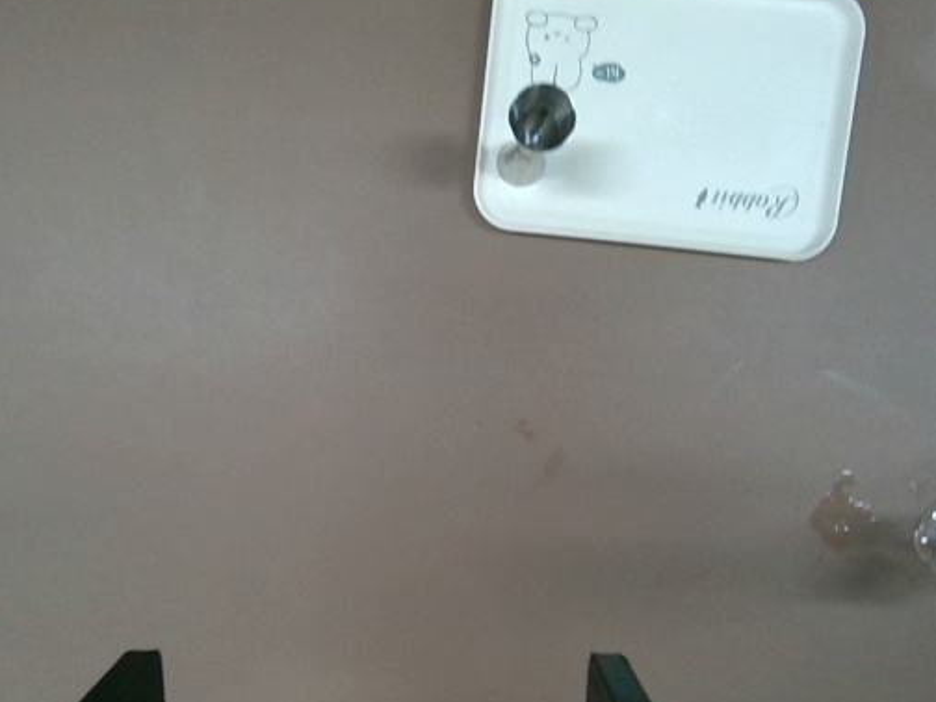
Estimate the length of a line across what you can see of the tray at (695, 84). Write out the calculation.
Actual size ≈ 31.1 cm
Edge pixels: (483, 90), (851, 128)
Apparent size = √((851 − 483)² + (128 − 90)²) = 370 px
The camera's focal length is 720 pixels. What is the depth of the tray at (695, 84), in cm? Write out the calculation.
Distance from the camera = focal length × actual size / apparent size = 720 × 31.1 / 370 = 60.5 cm
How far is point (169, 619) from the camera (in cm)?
64.6
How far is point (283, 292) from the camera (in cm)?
62.1
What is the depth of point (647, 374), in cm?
62.4
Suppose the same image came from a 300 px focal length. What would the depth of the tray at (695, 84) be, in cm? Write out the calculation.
Distance from the camera = focal length × actual size / apparent size = 300 × 31.1 / 370 = 25.2 cm
